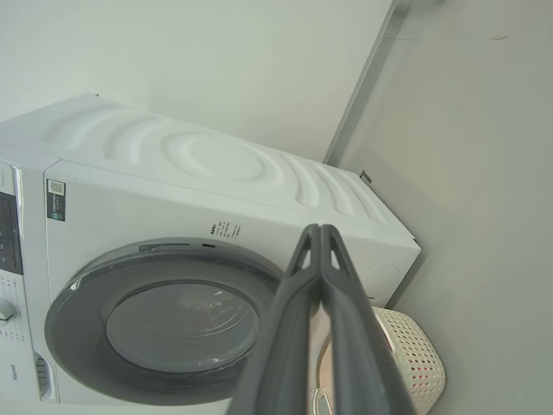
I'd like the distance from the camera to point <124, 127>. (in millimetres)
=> 688 millimetres
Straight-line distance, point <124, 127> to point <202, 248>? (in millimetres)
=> 374 millimetres
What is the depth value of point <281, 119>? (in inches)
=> 41.4 inches
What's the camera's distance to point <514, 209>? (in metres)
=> 0.451 metres
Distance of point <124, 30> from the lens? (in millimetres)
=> 891 millimetres
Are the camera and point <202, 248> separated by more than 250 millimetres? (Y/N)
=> Y
